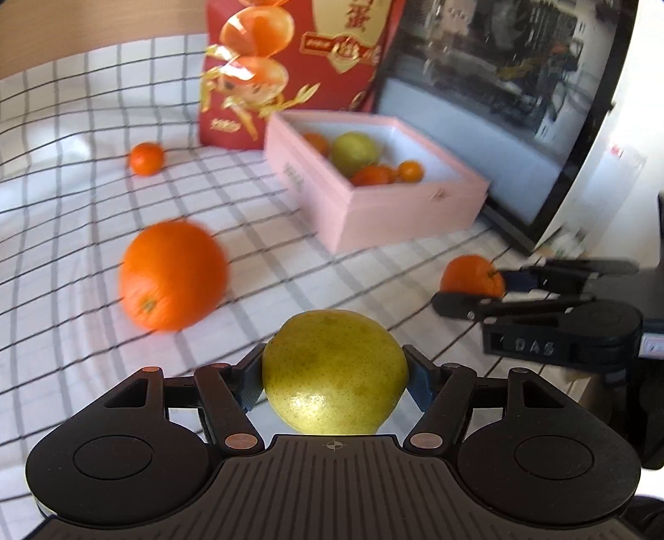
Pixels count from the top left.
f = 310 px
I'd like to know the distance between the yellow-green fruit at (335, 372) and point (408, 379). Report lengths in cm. Approximately 3.4 centimeters
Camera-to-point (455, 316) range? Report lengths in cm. Approximately 19.1 centimeters
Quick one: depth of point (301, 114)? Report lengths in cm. Approximately 36.0 centimeters
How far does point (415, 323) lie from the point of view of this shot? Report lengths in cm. Approximately 23.9 centimeters
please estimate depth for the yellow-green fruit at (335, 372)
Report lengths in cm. Approximately 10.6 centimeters
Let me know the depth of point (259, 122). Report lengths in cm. Approximately 36.7 centimeters
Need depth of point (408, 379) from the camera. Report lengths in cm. Approximately 11.9 centimeters
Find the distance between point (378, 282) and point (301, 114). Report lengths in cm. Approximately 24.0 centimeters
